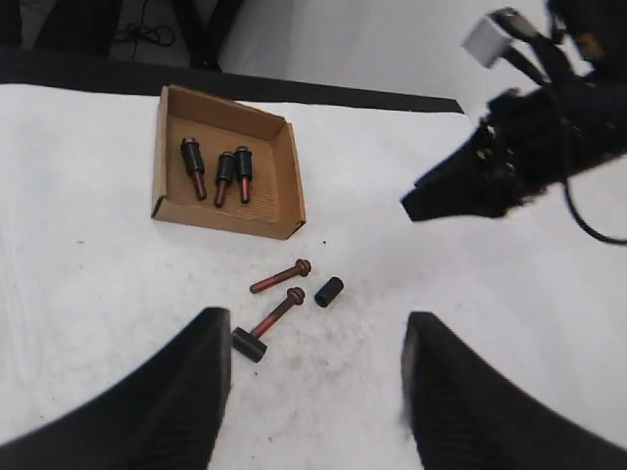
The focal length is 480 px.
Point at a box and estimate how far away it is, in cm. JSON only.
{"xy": [222, 124], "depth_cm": 58.0}
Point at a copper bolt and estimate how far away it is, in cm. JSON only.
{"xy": [301, 268], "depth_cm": 51.4}
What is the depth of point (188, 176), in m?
0.52
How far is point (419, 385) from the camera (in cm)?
10.4
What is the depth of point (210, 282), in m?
0.47
